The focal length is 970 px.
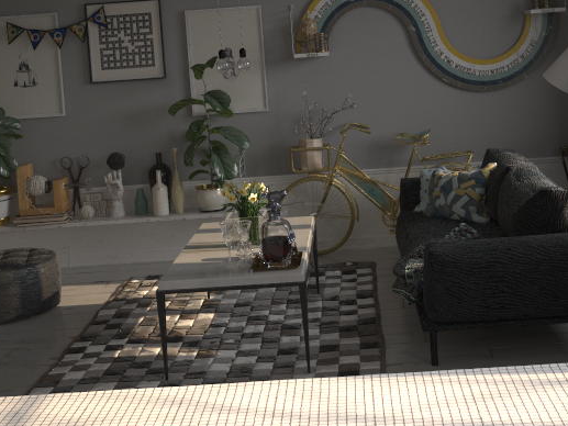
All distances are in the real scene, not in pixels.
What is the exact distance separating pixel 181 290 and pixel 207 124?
9.13 feet

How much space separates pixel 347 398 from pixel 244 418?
0.25 metres

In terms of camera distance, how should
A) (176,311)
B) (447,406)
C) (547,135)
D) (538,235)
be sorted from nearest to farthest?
(447,406) < (538,235) < (176,311) < (547,135)

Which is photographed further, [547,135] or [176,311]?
[547,135]

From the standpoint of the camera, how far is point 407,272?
197 inches

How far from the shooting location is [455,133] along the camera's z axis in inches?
287

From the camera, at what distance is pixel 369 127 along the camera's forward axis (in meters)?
7.31

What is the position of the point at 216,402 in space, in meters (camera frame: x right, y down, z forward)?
(-0.16, 0.45, 2.46)

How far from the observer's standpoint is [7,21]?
7343 mm

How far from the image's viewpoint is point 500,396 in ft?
7.68

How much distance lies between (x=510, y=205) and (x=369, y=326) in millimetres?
1025

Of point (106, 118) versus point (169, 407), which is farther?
point (106, 118)

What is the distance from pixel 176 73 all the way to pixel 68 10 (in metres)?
0.95

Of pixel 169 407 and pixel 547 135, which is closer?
pixel 169 407

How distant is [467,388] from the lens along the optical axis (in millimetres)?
2411

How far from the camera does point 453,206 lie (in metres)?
6.15

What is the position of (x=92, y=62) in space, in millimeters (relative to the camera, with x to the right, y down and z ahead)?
(-1454, -1144, 7357)

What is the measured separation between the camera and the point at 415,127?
24.0 feet

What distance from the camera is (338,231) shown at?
7.50m

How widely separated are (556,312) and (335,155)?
2.96 m

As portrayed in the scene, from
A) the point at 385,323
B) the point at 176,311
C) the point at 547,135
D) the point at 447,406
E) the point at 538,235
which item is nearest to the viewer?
the point at 447,406

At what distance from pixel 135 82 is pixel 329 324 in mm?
2755

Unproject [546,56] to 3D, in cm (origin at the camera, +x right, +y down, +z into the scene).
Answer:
(197, -116, 715)
